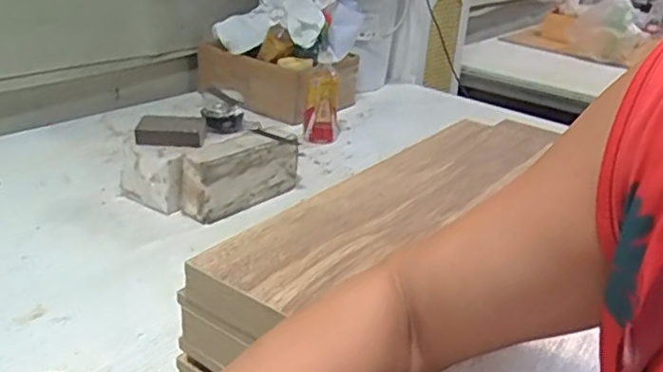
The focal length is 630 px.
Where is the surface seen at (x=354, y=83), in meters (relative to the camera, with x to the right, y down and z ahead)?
(0.058, -0.255, 1.556)

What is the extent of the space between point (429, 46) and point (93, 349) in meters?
1.379

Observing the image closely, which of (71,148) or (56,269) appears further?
(71,148)

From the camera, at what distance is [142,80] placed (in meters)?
1.469

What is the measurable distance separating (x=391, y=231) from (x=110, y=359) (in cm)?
32.6

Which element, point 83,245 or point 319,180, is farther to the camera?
point 319,180

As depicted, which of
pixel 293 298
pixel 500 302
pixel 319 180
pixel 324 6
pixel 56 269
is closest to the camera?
pixel 500 302

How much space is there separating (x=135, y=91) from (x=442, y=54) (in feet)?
2.984

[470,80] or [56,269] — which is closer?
[56,269]

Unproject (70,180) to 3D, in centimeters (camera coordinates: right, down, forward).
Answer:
(-43.8, -0.9, 105.6)

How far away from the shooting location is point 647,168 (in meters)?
0.248

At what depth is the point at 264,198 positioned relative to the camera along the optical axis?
40.84 inches

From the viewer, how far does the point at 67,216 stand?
0.932 m

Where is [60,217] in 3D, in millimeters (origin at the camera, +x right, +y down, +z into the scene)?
(-399, 47, 926)

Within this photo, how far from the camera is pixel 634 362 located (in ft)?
0.773

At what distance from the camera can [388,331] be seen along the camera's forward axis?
1.218 ft

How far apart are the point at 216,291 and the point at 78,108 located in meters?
1.009

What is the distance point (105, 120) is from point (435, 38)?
965 mm

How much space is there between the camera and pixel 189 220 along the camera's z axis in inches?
37.73

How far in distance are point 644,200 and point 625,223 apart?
0.015 metres

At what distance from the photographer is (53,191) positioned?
1.006m

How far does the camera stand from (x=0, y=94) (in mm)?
1201

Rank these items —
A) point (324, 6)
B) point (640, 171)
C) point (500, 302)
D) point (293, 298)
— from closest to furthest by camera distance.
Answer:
1. point (640, 171)
2. point (500, 302)
3. point (293, 298)
4. point (324, 6)
